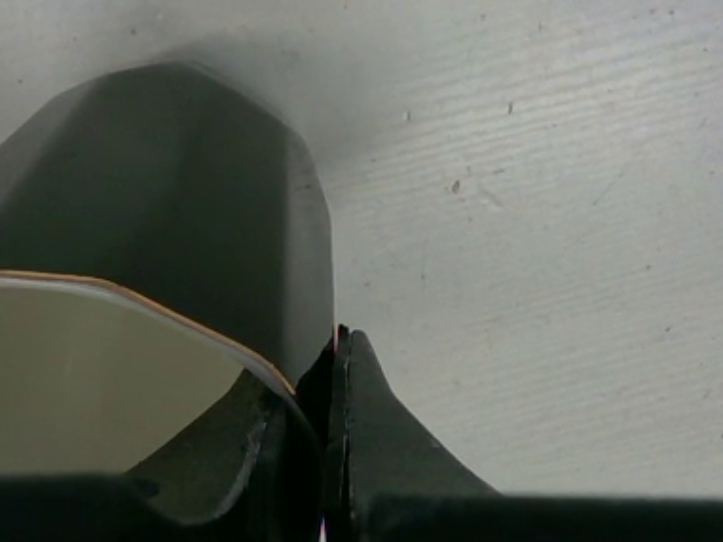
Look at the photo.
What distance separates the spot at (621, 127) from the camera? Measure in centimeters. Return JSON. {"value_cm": 20.8}
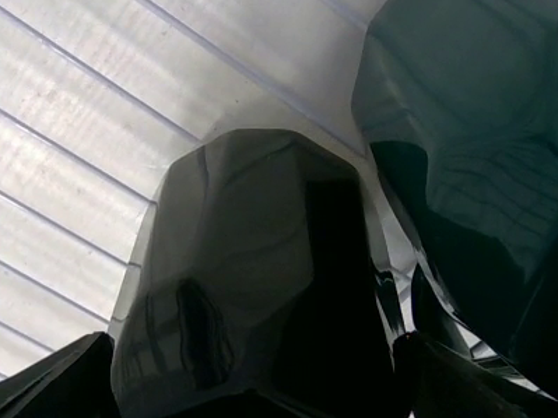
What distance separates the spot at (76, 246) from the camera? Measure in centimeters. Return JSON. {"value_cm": 23.6}
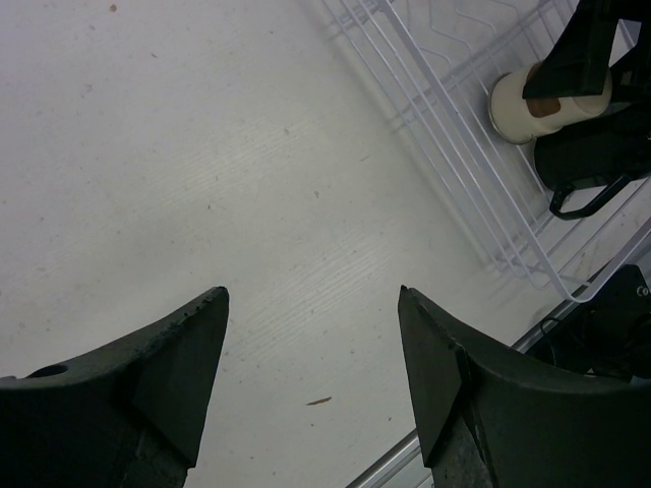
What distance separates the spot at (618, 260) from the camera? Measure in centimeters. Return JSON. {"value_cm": 48.2}
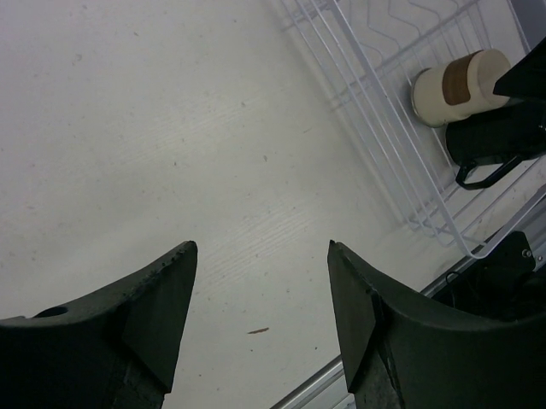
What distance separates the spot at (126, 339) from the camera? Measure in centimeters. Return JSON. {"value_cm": 8.0}
